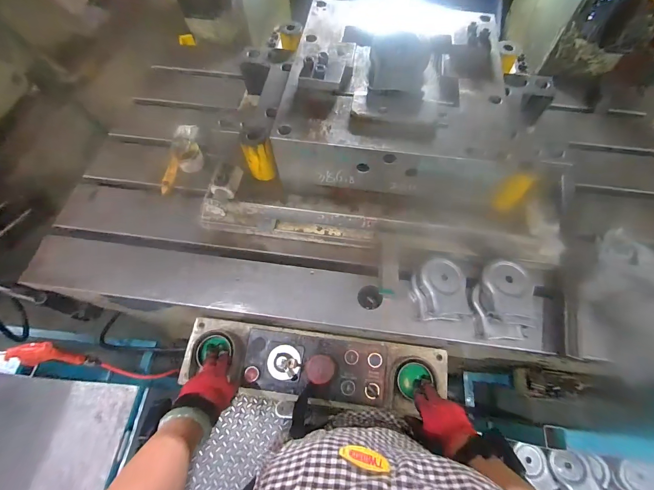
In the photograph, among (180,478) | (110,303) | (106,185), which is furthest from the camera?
(106,185)

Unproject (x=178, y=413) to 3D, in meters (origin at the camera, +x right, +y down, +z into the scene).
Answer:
(-0.217, 0.249, 0.471)

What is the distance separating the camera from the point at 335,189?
596 millimetres

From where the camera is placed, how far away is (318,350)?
680 mm

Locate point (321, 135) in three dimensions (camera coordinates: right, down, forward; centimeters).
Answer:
(-0.8, -17.5, 50.4)

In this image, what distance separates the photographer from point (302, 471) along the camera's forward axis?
0.866 feet

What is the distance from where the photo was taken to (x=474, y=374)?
96.0 centimetres

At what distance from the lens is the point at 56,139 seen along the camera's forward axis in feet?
6.262

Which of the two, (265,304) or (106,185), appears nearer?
(265,304)

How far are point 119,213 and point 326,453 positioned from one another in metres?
0.847

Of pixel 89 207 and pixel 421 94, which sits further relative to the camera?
pixel 89 207

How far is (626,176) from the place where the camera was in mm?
854

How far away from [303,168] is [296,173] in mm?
20

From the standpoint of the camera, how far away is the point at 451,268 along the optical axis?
63.3 cm

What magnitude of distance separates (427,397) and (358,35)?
0.723 metres

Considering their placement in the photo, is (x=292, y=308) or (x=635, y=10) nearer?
(x=635, y=10)

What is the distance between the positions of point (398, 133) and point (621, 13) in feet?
1.102

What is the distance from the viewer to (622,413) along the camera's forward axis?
1048 mm

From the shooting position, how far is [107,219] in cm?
85.1

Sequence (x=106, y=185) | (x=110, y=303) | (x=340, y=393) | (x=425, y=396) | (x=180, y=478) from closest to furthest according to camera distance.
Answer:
1. (x=180, y=478)
2. (x=425, y=396)
3. (x=340, y=393)
4. (x=110, y=303)
5. (x=106, y=185)

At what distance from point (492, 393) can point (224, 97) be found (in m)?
1.885

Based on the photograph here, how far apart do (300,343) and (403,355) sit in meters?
0.225

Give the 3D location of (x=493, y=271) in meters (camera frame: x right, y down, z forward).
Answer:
(0.339, 0.054, 0.623)
